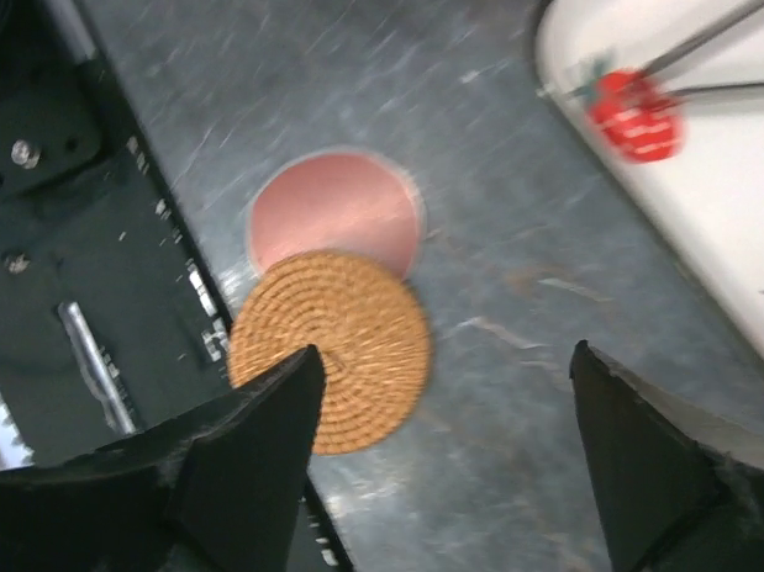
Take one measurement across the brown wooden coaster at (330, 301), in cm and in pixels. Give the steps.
Actual size ≈ 9.6 cm
Opposite edges: (259, 284), (410, 410)
Size in the image = √((410 − 259)² + (410 − 284)²) = 197 px
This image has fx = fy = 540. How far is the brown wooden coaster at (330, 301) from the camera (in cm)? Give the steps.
Distance = focal length × actual size / size in the image = 540 × 9.6 / 197 = 26.3 cm
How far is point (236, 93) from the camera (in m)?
0.269
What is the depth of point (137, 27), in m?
0.271
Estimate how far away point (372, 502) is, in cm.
26.5
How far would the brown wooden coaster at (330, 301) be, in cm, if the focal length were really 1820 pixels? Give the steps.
Distance = focal length × actual size / size in the image = 1820 × 9.6 / 197 = 88.7 cm
